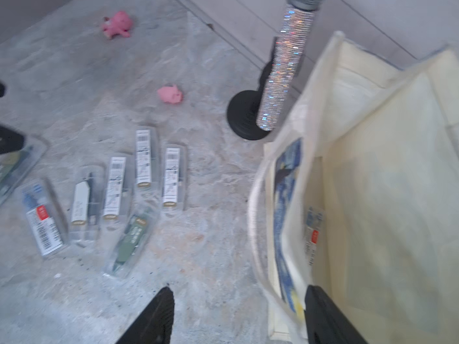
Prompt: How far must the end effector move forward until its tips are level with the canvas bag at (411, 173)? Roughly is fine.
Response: approximately 189 mm

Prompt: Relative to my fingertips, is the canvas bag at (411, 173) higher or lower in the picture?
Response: higher

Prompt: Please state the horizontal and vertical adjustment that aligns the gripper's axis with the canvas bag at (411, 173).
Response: 218 mm to the right; 39 mm down

